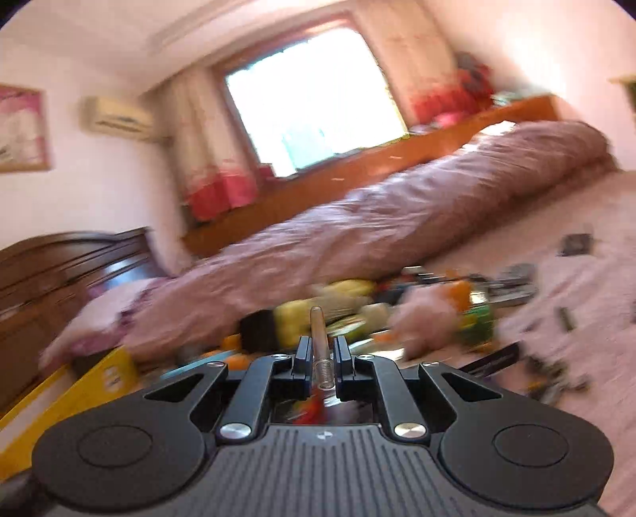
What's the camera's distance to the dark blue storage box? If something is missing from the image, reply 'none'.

none

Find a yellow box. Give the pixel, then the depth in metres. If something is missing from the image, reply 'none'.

91,382, 0.43 meters

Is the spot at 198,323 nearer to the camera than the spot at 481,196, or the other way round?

The spot at 481,196.

